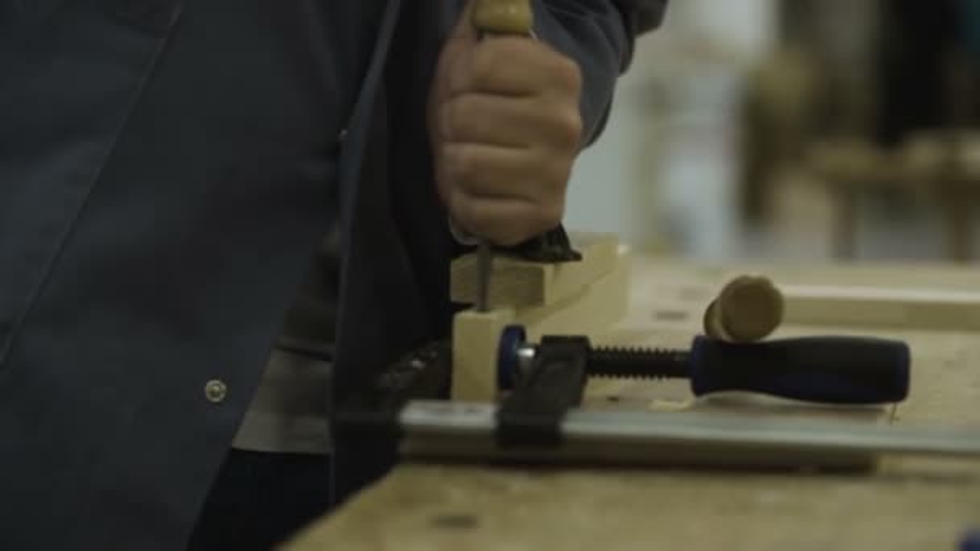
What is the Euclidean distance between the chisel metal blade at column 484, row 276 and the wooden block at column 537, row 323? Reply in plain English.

They're about 0.06m apart.

